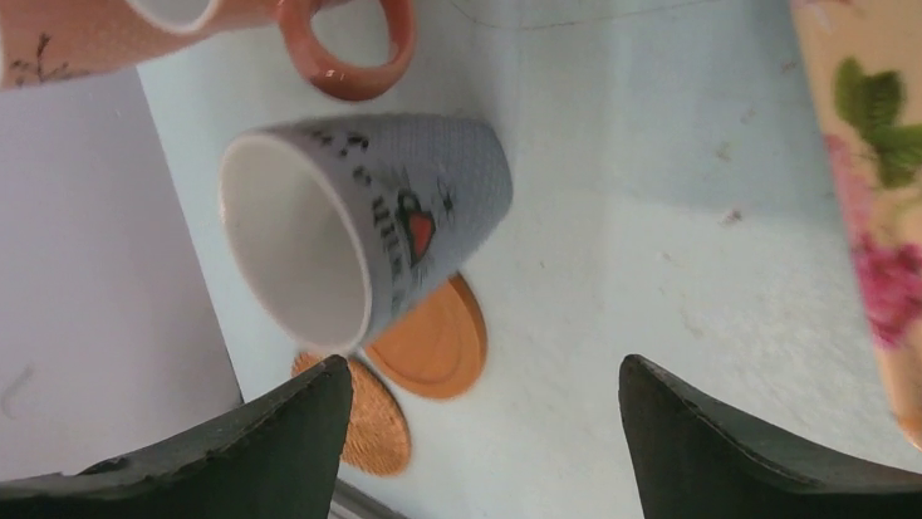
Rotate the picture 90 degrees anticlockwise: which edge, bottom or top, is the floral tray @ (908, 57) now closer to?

Top

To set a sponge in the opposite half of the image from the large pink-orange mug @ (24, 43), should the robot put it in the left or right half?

Right

